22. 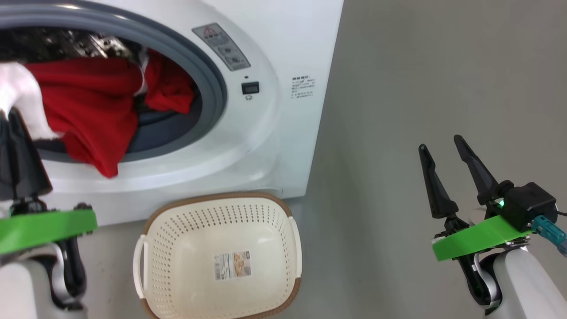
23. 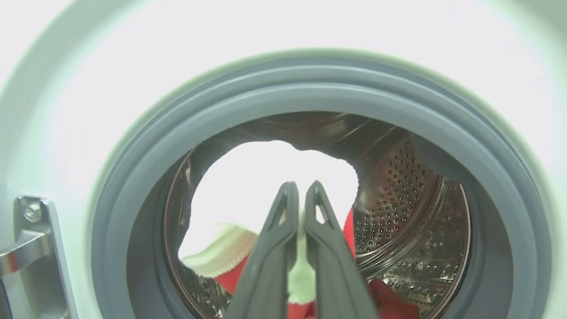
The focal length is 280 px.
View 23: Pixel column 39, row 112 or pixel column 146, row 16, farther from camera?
Ranking pixel column 39, row 112 and pixel column 146, row 16 by depth, the farther comes out as pixel column 39, row 112.
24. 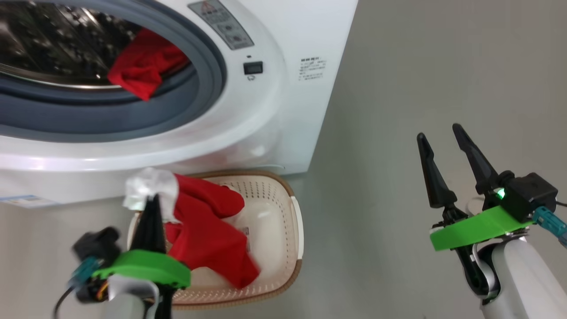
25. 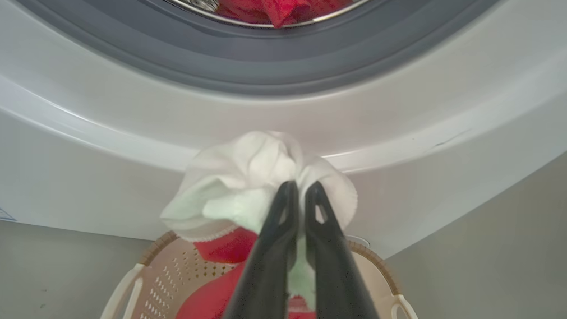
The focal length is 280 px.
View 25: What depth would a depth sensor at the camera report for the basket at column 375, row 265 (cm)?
Seen from the camera, the basket at column 375, row 265 lies at a depth of 32.7cm.
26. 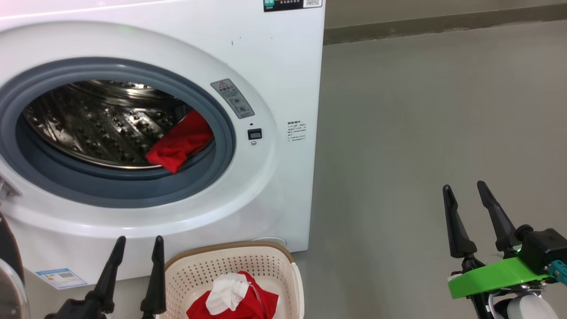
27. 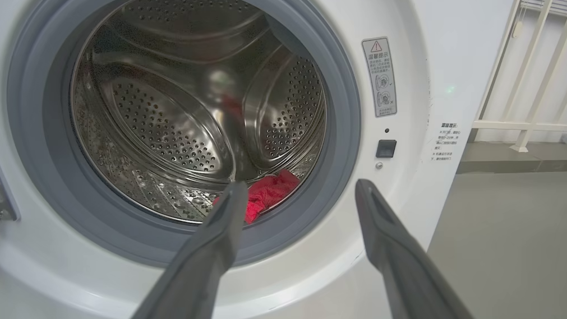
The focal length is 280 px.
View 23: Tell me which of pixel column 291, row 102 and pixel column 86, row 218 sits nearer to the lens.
Between pixel column 86, row 218 and pixel column 291, row 102, the nearer to the camera turns out to be pixel column 291, row 102.
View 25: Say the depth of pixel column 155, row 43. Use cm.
The estimated depth of pixel column 155, row 43 from the camera is 21.3cm.
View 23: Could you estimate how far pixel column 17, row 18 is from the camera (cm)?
The distance between the camera and pixel column 17, row 18 comes out to 15.8cm.
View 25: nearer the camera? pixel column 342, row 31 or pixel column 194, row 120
Weighing pixel column 342, row 31 against pixel column 194, row 120 for camera distance, the nearer is pixel column 342, row 31.
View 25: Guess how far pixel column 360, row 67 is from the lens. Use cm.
The range from the camera to pixel column 360, row 67 is 18.8cm.
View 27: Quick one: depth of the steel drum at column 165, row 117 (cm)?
The steel drum at column 165, row 117 has a depth from the camera of 64.8cm.
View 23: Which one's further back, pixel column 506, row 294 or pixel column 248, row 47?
From the camera's viewpoint, the farther of pixel column 506, row 294 and pixel column 248, row 47 is pixel column 506, row 294.
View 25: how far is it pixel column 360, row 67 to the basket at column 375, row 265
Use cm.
The distance separating pixel column 360, row 67 and the basket at column 375, row 265 is roughly 24.8cm.
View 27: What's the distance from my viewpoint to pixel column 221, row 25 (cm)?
Measured from the camera, pixel column 221, row 25 is 56.4cm away.
